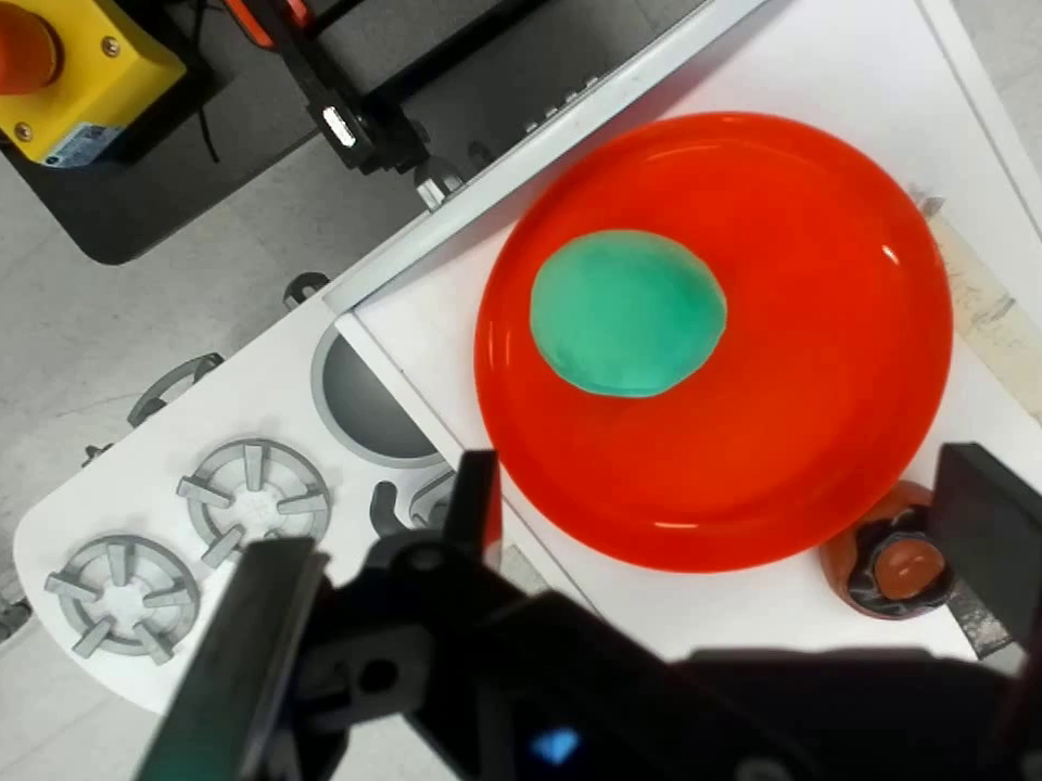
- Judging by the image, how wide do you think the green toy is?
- 6.7 centimeters
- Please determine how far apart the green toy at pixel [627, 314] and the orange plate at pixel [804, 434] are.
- 11.4 centimeters
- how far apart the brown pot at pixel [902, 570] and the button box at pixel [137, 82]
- 38.4 centimeters
